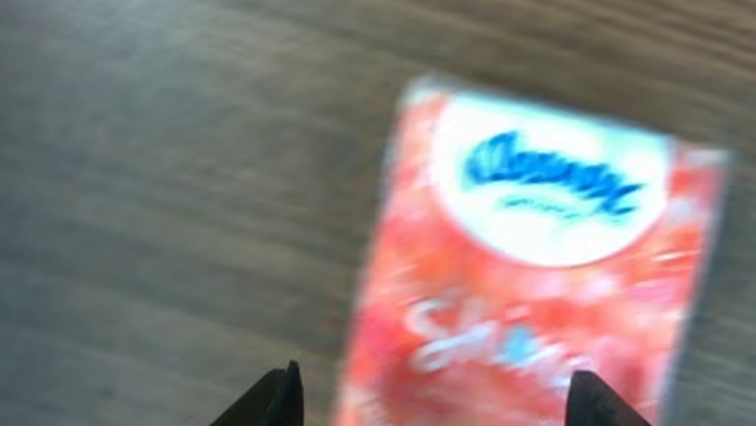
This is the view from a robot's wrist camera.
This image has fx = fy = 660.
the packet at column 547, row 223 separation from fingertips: 3 centimeters
